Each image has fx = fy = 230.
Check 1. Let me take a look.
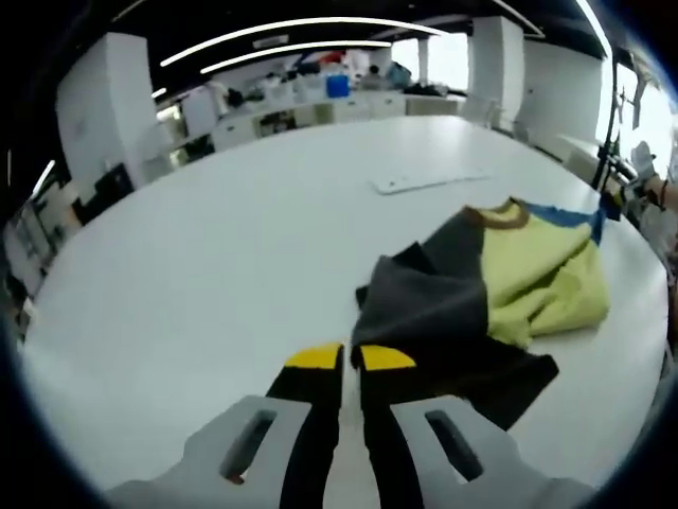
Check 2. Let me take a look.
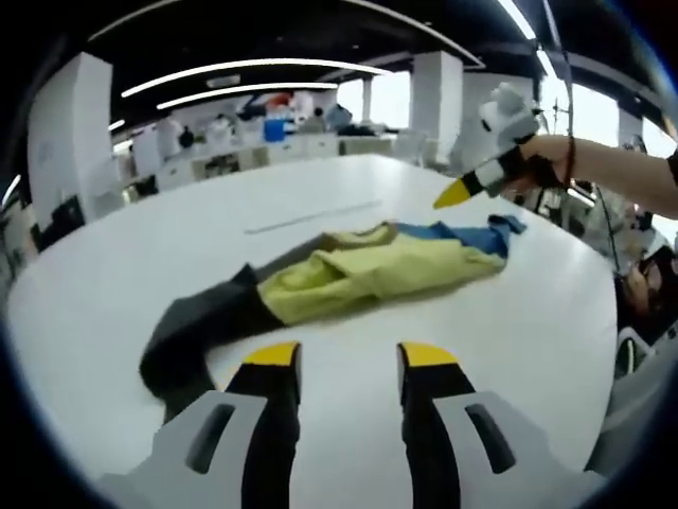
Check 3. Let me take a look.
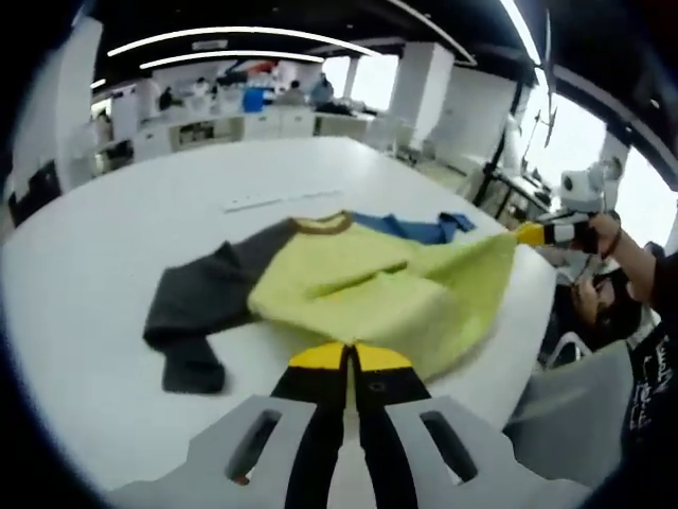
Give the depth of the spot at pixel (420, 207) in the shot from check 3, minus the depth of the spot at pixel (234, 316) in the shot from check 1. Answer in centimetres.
36.7 centimeters
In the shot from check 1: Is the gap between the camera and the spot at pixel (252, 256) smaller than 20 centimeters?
no
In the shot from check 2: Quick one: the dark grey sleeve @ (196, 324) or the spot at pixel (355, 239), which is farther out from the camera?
the spot at pixel (355, 239)
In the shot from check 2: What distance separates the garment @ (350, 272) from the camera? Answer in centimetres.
about 22.2 centimeters
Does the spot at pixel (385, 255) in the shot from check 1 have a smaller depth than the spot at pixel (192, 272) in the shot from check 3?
yes
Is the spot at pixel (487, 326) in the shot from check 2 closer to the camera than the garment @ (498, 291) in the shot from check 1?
no
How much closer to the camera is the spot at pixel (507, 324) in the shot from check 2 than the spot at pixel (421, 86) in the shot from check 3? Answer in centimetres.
275.6 centimeters
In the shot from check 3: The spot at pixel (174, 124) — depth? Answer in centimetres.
about 131.0 centimeters
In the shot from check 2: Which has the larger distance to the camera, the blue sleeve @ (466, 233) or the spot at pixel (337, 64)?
the spot at pixel (337, 64)
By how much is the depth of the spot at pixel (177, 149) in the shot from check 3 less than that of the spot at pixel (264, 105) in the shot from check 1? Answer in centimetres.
35.3 centimeters
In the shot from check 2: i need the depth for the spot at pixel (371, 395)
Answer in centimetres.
about 15.3 centimeters
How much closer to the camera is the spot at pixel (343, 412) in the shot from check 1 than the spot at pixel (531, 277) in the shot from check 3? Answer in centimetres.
28.3 centimeters
